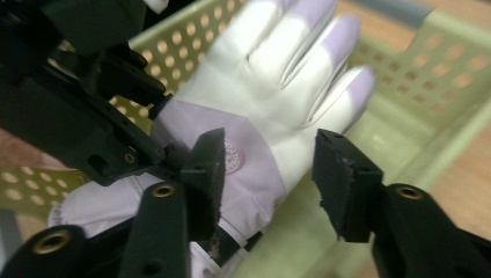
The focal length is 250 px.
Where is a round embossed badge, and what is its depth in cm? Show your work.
Location: (234, 154)
Opposite edges: (234, 146), (235, 170)
Size in pixels = √((235 − 234)² + (170 − 146)²) = 24 px
Real size ≈ 1.4 cm
Depth = focal length × real size ÷ size in pixels = 250 × 1.4 ÷ 24 = 14.6 cm
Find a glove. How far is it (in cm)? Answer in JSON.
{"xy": [264, 90], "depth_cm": 13.3}
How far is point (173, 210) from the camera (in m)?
0.061
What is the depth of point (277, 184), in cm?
15.3
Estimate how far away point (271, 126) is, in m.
0.146
